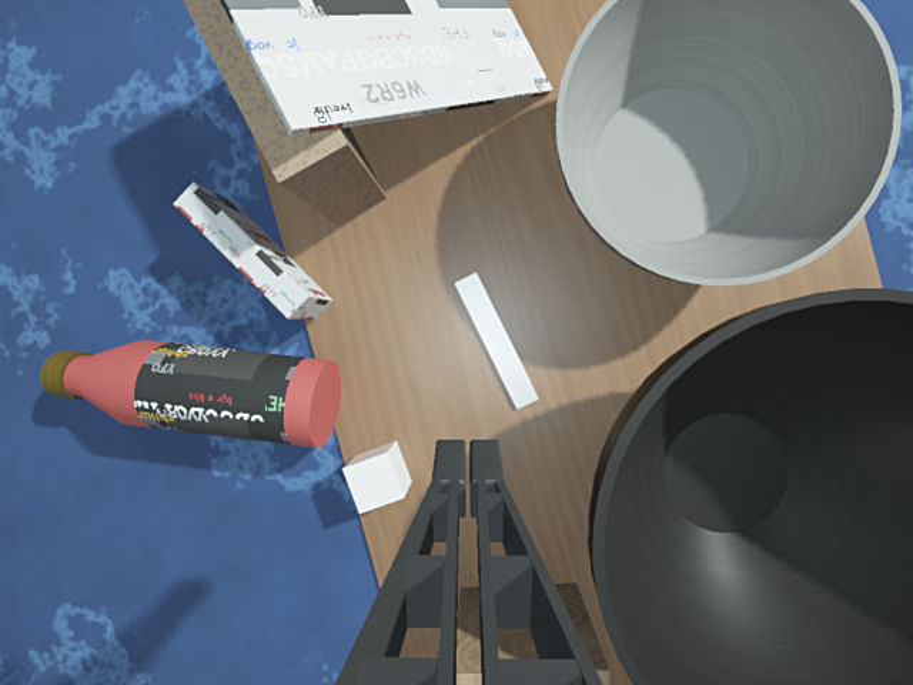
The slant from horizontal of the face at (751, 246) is 60°.
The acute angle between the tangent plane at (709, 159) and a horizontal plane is 0°.
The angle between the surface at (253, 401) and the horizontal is 4°.
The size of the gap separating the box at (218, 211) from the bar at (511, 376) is 8.3 cm.
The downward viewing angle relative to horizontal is 86°.
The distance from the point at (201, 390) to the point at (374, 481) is 11.3 cm.
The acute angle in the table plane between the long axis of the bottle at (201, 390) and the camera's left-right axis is 6°.
